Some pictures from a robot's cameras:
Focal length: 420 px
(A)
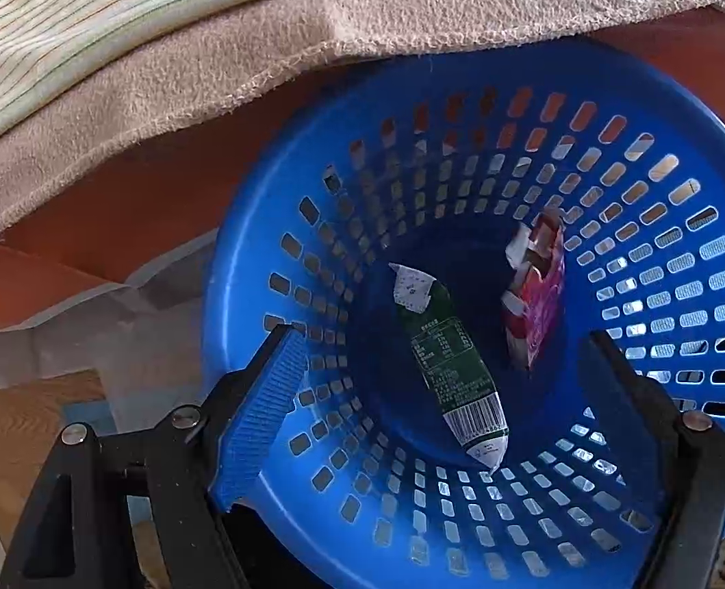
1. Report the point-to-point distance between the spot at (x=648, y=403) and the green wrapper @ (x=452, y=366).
229 mm
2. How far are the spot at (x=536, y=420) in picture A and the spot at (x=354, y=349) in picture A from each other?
160 mm
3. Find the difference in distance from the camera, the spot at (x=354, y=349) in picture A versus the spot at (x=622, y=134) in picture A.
142 mm
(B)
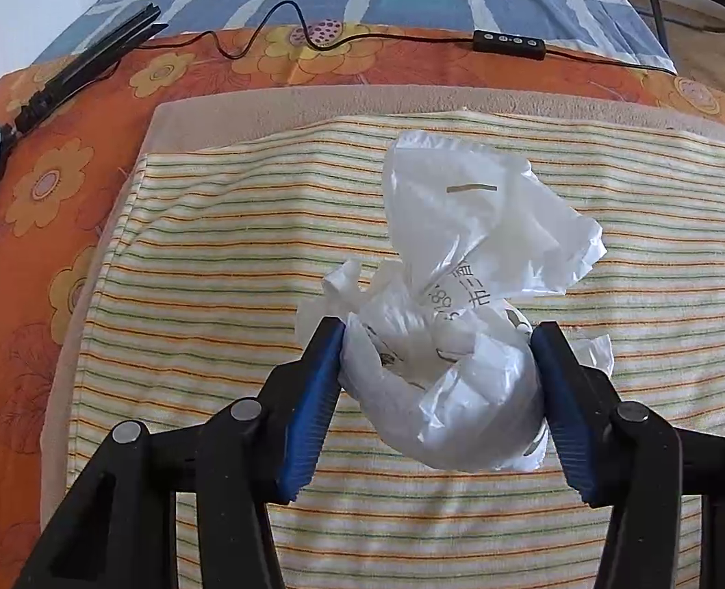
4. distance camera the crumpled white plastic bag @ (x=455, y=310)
109 mm
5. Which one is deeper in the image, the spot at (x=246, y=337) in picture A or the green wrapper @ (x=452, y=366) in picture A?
the green wrapper @ (x=452, y=366) in picture A
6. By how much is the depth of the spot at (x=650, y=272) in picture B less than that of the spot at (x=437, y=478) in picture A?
78 mm
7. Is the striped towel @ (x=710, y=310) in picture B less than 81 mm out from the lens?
no
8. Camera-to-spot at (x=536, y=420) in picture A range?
320 mm
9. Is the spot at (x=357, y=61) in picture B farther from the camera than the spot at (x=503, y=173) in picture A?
yes
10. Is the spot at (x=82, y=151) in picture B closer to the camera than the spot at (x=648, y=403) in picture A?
no
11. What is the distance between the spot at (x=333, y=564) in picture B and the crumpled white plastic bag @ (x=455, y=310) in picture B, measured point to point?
121 mm
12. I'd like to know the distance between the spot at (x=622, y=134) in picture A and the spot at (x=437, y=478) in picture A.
243 mm
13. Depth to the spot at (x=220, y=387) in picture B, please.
184 mm
